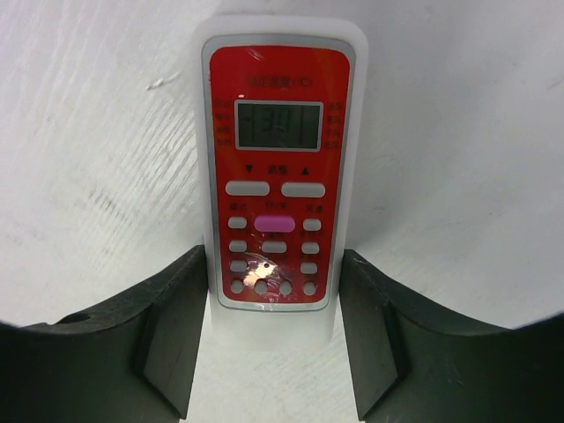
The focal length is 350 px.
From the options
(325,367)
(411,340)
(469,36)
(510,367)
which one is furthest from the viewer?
(325,367)

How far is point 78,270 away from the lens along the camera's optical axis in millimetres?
155

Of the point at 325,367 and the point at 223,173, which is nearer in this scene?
the point at 223,173

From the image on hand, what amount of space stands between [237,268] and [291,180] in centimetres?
4.0

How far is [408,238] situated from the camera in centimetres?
14.8

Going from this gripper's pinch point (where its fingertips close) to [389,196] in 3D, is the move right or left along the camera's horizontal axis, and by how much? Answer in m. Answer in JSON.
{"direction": "right", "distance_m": 0.047}

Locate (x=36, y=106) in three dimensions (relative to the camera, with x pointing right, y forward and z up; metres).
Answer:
(-0.086, 0.121, 0.037)

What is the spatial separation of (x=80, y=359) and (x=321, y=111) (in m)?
0.09

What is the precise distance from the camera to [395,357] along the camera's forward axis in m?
0.08

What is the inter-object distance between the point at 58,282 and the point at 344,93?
0.489 feet

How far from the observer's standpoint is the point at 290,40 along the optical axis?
0.10m

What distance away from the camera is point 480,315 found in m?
0.17

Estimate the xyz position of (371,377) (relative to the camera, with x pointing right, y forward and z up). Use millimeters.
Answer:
(26, 97, -47)

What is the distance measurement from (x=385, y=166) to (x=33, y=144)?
13.2cm

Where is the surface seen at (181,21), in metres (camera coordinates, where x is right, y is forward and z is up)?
(-0.031, 0.109, 0.060)

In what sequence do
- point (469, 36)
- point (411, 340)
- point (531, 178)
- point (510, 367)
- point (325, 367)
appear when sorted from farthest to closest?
point (325, 367)
point (531, 178)
point (469, 36)
point (411, 340)
point (510, 367)

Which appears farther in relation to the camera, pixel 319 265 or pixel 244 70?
pixel 319 265

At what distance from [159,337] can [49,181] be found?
0.296 feet

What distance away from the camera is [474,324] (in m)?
0.07

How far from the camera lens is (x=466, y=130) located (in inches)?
4.96

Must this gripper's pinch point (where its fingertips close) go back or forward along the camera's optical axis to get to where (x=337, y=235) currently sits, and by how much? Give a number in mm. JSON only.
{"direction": "back", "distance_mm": 21}

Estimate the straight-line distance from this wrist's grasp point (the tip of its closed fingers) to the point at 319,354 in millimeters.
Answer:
70

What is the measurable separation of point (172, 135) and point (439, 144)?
9.9cm

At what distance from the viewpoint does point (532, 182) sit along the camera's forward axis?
0.446 ft

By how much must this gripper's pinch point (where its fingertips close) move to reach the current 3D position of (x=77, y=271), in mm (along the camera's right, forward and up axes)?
(-88, 6, -9)

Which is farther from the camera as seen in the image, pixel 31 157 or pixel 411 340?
pixel 31 157

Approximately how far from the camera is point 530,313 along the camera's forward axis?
6.67 inches
